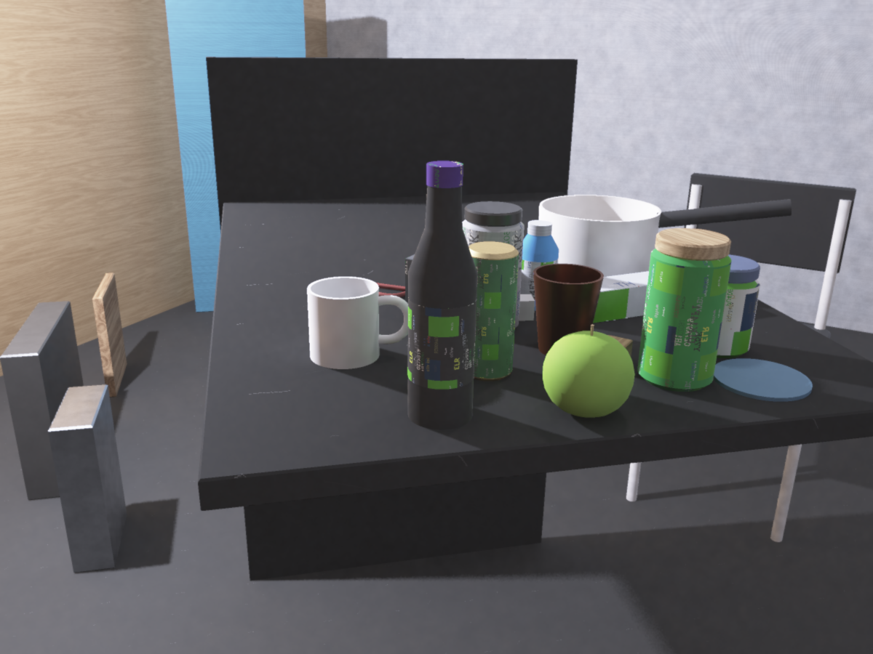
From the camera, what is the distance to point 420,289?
2.204 ft

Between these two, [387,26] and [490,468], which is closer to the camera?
[490,468]

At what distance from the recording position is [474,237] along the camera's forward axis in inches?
34.86

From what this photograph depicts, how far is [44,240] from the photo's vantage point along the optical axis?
297.5 cm

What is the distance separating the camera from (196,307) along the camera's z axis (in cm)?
356.1

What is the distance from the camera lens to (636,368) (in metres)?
0.846

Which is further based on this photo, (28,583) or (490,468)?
(28,583)

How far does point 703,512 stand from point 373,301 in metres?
1.653

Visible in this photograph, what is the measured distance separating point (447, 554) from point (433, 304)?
4.716 ft

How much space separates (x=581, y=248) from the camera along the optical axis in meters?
1.080

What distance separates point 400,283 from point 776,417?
532mm

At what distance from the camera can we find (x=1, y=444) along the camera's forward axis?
96.80 inches

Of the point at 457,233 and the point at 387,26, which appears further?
the point at 387,26

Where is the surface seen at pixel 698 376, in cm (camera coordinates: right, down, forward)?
(25.7, 4.8, 78.2)

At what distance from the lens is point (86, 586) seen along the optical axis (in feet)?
6.086

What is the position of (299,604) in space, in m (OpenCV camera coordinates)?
(-0.311, 0.631, 1.809)

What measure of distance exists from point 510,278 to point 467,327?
0.108m
